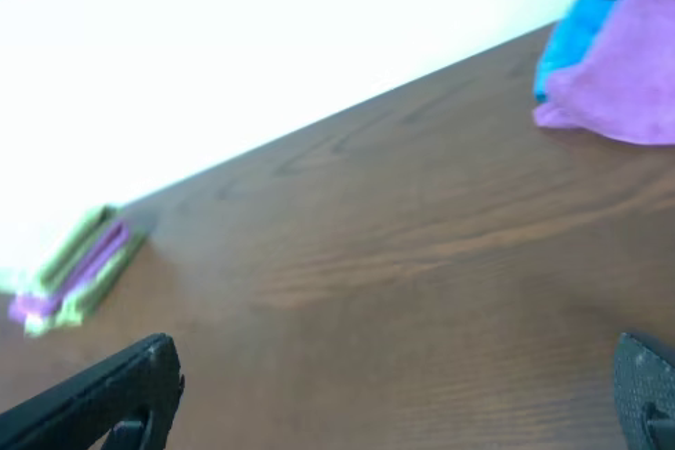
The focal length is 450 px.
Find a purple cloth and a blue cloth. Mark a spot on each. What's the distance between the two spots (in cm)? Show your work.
Purple cloth: pixel (29, 304), depth ≈ 58.1 cm
Blue cloth: pixel (579, 26), depth ≈ 44.9 cm
Difference in the image plane ≈ 73.2 cm
Depth difference = 58.1 − 44.9 = 13.2 cm
Total distance = √(difference in the image plane² + depth difference²) = √(73.2² + 13.2²) = 74.4 cm
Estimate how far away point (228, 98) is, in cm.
69.2
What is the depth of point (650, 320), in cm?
25.1
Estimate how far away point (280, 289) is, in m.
0.428
